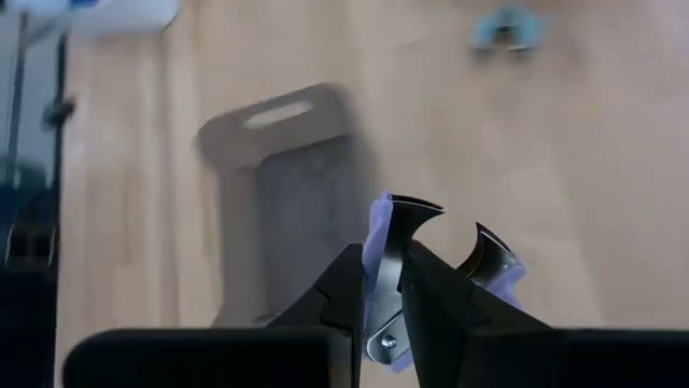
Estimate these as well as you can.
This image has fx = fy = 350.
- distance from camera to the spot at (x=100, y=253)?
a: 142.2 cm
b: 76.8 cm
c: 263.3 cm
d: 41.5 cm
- d: 41.5 cm
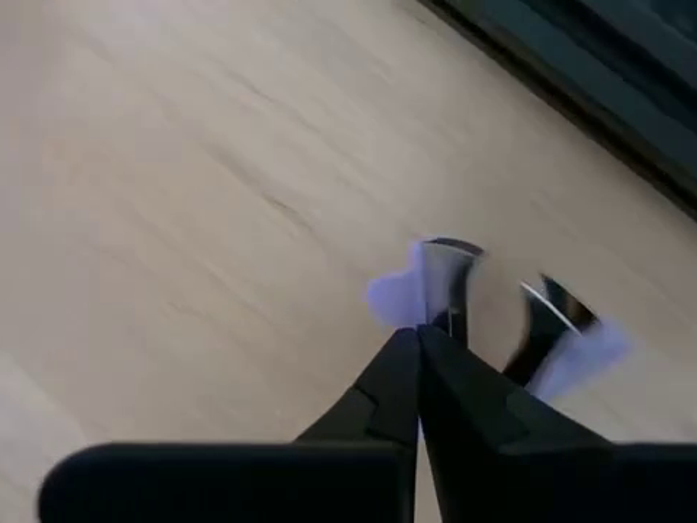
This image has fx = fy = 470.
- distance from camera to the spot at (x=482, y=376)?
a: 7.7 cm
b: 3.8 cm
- a: 7.7 cm
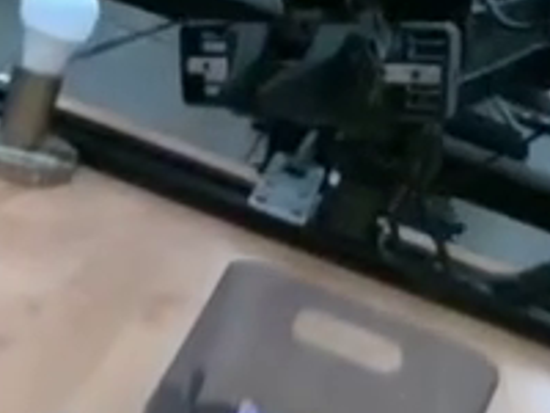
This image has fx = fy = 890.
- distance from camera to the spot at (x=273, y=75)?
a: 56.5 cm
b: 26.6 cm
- a: 56.5 cm
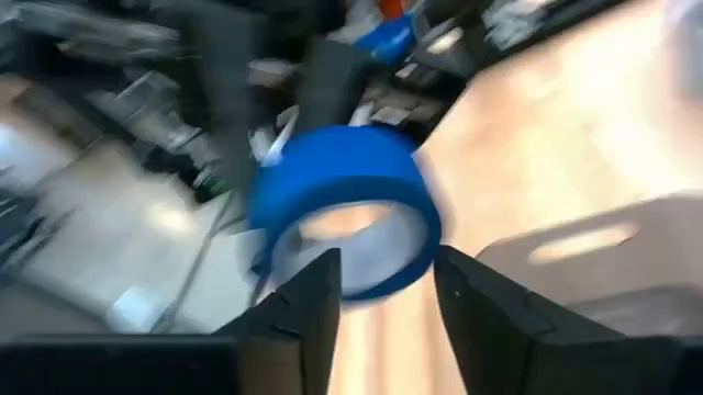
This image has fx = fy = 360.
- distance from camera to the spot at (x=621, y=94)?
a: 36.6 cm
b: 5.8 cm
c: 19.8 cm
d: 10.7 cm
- a: 36.6 cm
